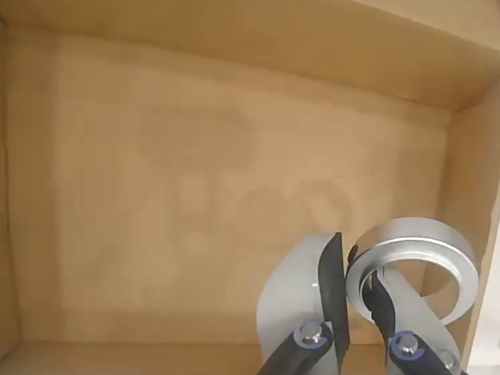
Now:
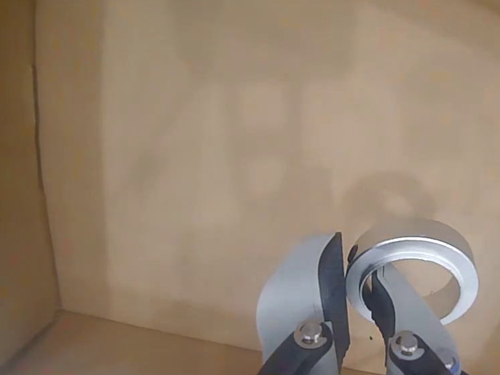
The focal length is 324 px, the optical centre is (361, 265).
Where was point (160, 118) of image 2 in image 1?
[98, 173]
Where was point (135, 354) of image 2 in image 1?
[90, 359]
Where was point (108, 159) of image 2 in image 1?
[61, 207]
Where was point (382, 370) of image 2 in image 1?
hidden
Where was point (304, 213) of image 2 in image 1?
[210, 221]
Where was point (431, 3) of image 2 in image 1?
[261, 80]
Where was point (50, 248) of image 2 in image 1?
[15, 284]
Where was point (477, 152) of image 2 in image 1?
[317, 160]
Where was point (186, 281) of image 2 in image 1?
[128, 292]
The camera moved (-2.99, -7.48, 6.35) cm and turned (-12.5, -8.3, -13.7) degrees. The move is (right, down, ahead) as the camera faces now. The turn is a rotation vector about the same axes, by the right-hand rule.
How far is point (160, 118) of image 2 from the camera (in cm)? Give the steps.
Match in image 1: (98, 173)
Lens distortion: too large to triangulate
Depth by eye ≈ 13.7 cm
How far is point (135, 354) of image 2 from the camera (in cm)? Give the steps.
Match in image 1: (90, 359)
Lens distortion: too large to triangulate
Depth by eye ≈ 17.2 cm
